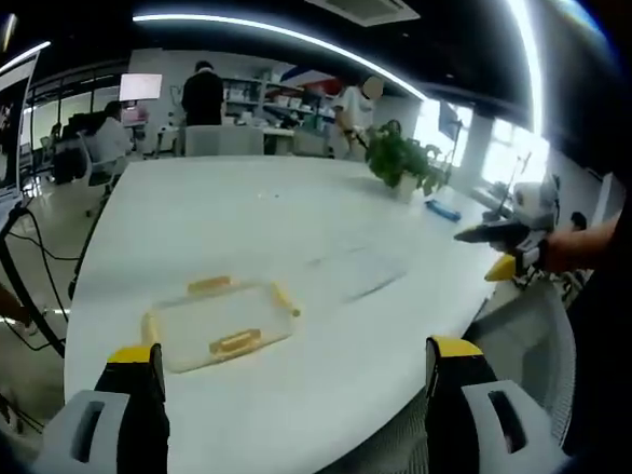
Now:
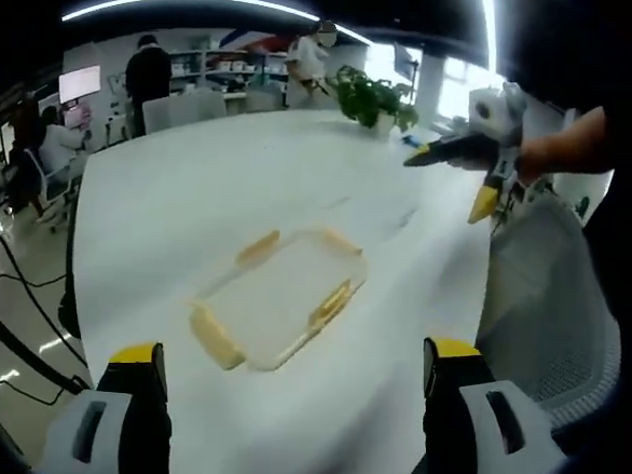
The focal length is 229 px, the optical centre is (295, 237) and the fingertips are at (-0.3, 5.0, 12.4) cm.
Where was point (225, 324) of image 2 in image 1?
[161, 332]
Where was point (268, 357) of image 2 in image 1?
[176, 364]
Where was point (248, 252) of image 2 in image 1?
[198, 285]
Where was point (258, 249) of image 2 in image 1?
[208, 286]
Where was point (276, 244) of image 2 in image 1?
[228, 286]
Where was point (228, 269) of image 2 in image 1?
[181, 295]
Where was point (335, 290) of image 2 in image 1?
[239, 333]
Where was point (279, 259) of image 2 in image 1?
[228, 299]
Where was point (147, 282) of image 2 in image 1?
[127, 287]
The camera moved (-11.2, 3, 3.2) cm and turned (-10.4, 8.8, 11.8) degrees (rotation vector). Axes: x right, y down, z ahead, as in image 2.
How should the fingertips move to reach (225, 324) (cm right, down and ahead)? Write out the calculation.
Match in image 1: (161, 332)
Lens distortion: too large to triangulate
Depth by eye: about 19.3 cm
Right of the camera: about -6.4 cm
Down from the camera: about 7.9 cm
From the fingertips = (right, down, depth) - fingertips = (-6.4, 7.9, 19.3) - (-0.3, 5.0, 12.4) = (-6.1, 2.9, 6.9) cm
Between the fingers? no
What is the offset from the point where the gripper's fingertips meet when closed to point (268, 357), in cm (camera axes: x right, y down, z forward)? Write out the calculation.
Match in image 1: (176, 364)
Lens distortion: too large to triangulate
Depth by eye: about 17.2 cm
Right of the camera: about -2.3 cm
Down from the camera: about 10.0 cm
From the fingertips = (right, down, depth) - fingertips = (-2.3, 10.0, 17.2) - (-0.3, 5.0, 12.4) = (-2.0, 5.0, 4.8) cm
Between the fingers? no
